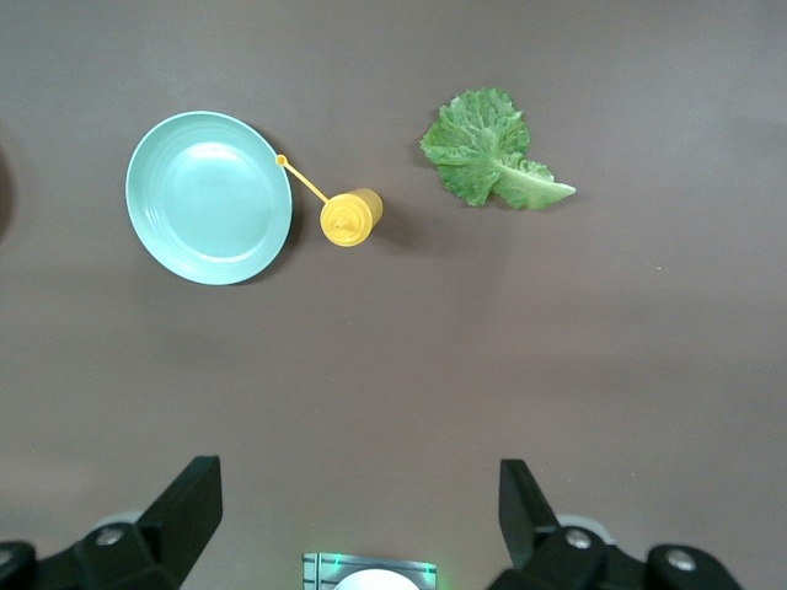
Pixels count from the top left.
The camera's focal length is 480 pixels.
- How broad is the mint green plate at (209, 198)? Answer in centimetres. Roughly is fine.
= 20
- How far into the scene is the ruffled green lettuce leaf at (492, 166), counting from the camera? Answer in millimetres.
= 527
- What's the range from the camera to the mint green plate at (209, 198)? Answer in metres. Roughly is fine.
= 0.57
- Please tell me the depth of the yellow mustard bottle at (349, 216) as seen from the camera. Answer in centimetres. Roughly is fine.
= 42
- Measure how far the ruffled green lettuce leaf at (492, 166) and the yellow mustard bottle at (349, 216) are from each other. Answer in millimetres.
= 197
